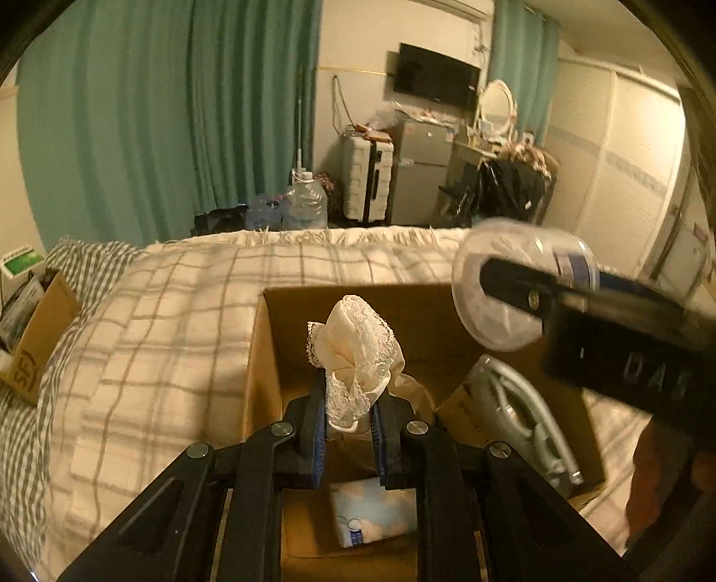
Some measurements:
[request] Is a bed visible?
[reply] Yes.
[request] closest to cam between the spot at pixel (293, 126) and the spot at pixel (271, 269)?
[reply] spot at pixel (271, 269)
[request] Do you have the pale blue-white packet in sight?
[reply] Yes.
